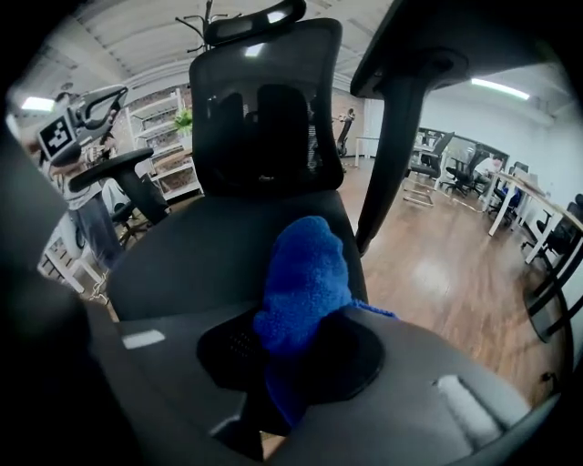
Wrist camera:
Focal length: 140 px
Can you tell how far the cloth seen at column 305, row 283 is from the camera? 77 mm.
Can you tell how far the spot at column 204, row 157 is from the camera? 373 mm.
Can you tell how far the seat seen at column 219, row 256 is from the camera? 206 mm.
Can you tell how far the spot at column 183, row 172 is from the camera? 2244 mm.
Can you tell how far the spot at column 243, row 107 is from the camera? 270 mm.
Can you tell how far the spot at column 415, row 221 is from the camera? 1132 mm.
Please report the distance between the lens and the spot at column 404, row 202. 1486 mm.
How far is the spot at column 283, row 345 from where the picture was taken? 64 mm.
